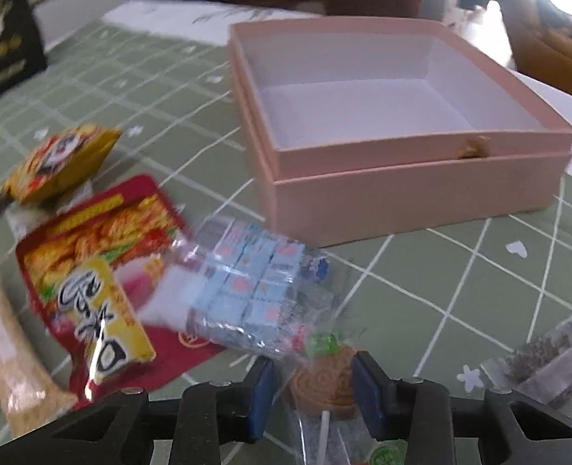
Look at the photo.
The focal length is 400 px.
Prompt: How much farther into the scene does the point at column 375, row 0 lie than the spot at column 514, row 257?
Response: 59.9 centimeters

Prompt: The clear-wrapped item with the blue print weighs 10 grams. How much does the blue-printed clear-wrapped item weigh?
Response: It weighs 10 grams.

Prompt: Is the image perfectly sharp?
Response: No, somewhat blurry

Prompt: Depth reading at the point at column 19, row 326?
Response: 16.7 centimeters

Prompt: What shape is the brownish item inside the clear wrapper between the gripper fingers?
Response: It looks round.

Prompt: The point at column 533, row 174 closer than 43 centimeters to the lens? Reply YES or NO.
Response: YES

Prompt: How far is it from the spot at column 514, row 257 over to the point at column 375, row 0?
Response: 82.3 centimeters

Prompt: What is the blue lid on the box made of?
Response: The box has no blue lid; its top is open.

